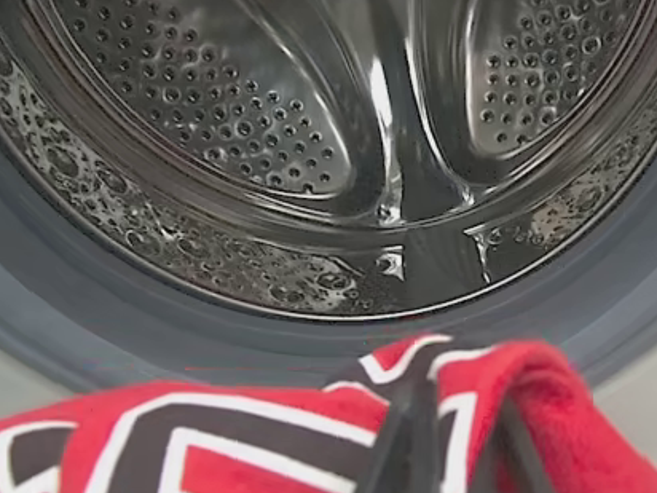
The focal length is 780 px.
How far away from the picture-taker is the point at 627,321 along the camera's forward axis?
11.36 inches

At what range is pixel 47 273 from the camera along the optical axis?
0.992 feet

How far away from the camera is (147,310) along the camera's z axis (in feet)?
1.055

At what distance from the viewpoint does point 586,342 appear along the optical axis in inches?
11.69

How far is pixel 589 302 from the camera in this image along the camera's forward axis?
299mm

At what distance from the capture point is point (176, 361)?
12.62 inches

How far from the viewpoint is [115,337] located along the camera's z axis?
31.7cm

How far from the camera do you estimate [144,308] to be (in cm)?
32.1
